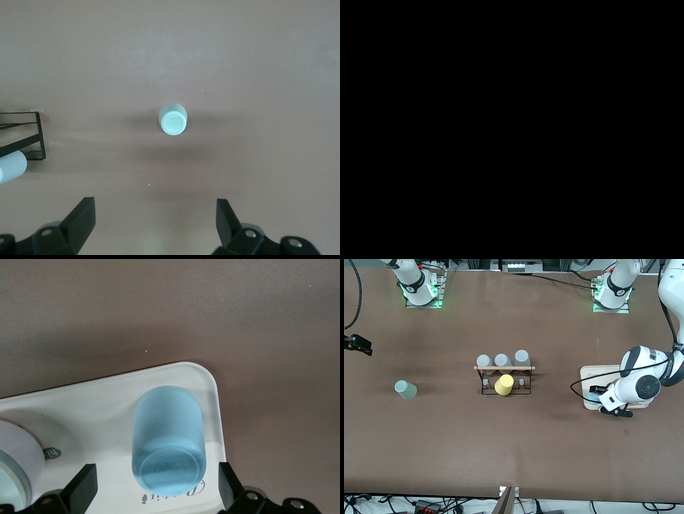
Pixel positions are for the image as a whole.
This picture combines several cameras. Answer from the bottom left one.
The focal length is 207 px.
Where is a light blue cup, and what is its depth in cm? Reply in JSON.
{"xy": [169, 440], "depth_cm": 14.2}
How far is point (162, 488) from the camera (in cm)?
15.0
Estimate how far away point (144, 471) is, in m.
0.144
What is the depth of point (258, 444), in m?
0.251
